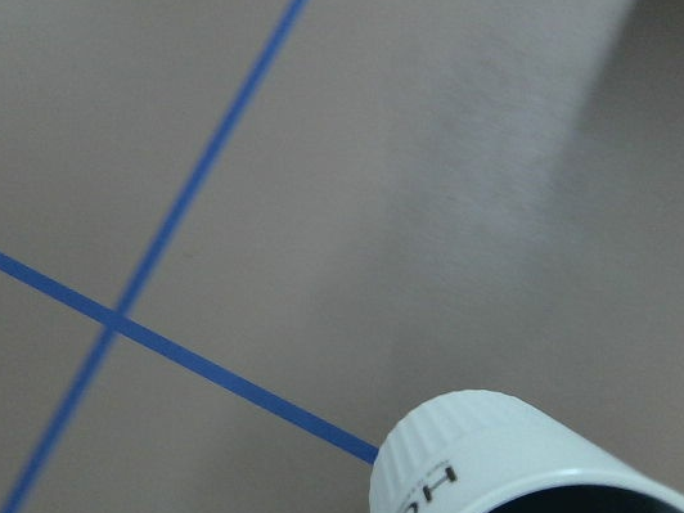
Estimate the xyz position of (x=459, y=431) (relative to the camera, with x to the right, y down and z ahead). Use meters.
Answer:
(0.036, 0.053, 0.180)

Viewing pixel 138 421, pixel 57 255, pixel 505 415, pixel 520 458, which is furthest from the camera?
pixel 57 255

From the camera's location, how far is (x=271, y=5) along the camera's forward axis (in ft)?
1.389

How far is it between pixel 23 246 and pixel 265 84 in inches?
7.46

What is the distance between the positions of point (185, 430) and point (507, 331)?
0.200 metres

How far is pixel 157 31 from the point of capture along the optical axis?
16.54 inches

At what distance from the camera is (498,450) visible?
0.529 feet

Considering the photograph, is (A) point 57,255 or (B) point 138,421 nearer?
(B) point 138,421

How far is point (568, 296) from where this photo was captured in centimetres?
36.3

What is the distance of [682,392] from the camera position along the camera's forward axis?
346 mm

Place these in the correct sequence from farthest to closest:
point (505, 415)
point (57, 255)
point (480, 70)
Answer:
point (480, 70), point (57, 255), point (505, 415)

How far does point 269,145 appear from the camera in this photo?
394 mm

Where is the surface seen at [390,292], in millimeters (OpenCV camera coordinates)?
(30, 22, 365)

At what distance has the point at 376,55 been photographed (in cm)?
41.1

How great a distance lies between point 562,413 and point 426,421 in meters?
0.183

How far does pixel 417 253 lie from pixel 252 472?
6.42 inches

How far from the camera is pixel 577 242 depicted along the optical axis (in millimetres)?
372

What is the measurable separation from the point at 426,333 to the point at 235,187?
153 mm

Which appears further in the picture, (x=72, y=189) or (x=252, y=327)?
(x=72, y=189)

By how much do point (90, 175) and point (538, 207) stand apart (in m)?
0.291

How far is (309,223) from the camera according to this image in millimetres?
379

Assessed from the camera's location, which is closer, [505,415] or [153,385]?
[505,415]

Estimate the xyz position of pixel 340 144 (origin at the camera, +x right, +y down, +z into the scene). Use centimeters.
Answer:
(-0.1, -7.4, 39.4)
